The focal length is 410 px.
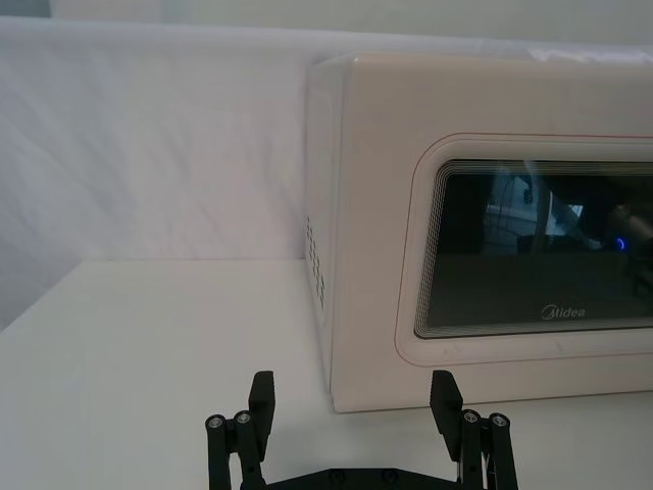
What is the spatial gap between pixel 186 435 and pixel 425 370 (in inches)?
7.10

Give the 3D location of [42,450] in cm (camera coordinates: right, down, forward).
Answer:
(-19.7, 14.1, 27.4)

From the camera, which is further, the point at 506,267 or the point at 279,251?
the point at 279,251

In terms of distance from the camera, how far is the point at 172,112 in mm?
485

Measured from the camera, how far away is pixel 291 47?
0.471 m

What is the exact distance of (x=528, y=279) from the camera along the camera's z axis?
27.5 centimetres

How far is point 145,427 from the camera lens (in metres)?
0.298

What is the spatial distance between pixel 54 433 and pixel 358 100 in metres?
0.308

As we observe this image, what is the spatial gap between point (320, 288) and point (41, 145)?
39.6cm

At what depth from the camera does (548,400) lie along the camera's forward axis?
0.324m

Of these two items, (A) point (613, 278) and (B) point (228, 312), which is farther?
(B) point (228, 312)

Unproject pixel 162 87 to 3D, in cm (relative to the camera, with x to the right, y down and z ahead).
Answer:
(-19.7, -18.5, 47.2)

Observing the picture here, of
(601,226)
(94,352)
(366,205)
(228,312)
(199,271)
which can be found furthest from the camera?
(199,271)

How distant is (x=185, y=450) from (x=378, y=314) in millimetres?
167

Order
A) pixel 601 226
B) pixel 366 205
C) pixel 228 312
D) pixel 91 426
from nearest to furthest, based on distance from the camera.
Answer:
pixel 366 205 → pixel 601 226 → pixel 91 426 → pixel 228 312

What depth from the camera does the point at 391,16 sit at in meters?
0.583

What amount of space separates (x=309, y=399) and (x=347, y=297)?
0.407ft

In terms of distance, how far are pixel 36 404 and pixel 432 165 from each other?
13.36 inches

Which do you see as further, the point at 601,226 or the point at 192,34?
the point at 192,34

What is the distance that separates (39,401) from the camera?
1.023 feet

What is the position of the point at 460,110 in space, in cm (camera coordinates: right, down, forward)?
(7.0, -7.2, 21.5)

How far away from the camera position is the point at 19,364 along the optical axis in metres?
0.346

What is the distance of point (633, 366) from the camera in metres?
0.314
